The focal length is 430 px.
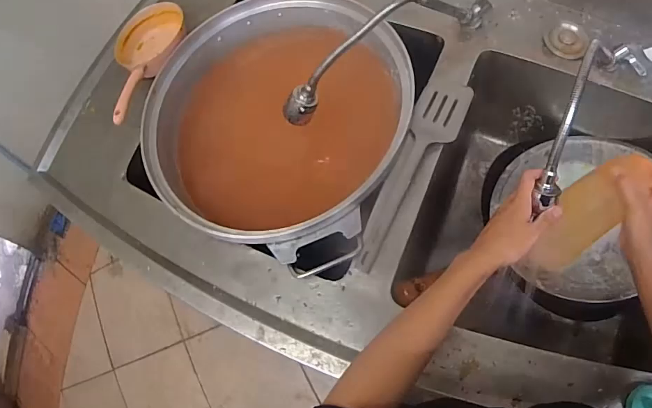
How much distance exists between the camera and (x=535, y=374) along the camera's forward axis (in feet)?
1.57

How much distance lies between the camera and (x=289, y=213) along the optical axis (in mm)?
860

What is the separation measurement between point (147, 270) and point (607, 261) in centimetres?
81.8

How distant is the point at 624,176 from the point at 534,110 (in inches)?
15.05

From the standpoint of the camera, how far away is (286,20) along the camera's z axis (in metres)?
0.79

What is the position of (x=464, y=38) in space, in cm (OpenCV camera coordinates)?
(23.0, -28.7, 67.6)

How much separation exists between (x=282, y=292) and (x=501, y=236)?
1.011 ft

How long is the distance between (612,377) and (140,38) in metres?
1.03

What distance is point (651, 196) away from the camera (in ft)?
1.40

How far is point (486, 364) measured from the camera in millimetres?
501

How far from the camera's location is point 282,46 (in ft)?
2.63

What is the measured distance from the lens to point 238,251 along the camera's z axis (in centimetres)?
62.3

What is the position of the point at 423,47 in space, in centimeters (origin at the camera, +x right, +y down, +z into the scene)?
(15.6, -26.3, 67.7)

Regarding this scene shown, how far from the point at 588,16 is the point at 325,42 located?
0.51 meters

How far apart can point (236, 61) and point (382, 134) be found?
327mm

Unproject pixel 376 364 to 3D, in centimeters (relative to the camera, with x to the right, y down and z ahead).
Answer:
(3.9, 15.0, 38.6)

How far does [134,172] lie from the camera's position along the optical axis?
709 mm

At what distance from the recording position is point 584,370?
18.39 inches
